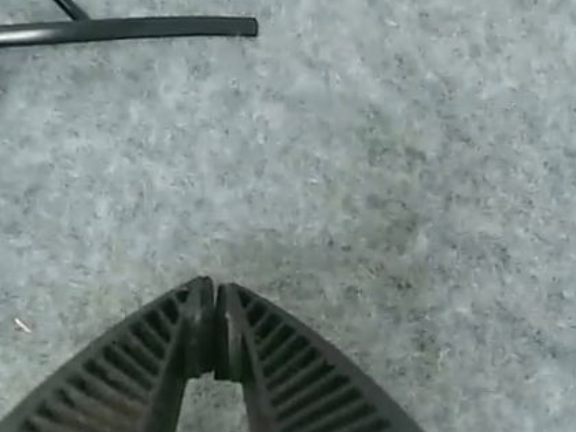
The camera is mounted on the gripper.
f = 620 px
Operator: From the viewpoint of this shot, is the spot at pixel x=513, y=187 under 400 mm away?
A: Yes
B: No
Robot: A
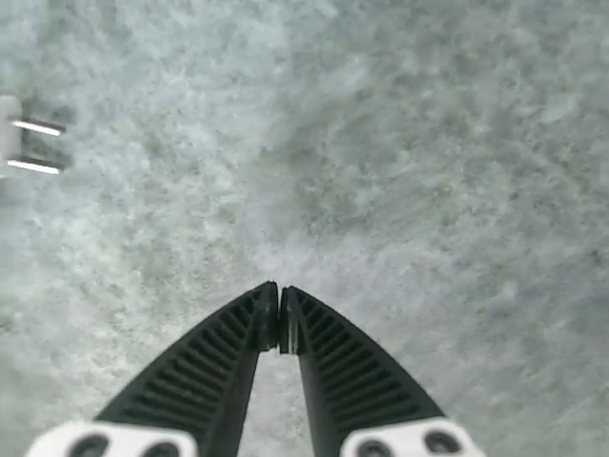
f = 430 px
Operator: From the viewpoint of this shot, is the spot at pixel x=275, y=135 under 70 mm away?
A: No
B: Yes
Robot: A
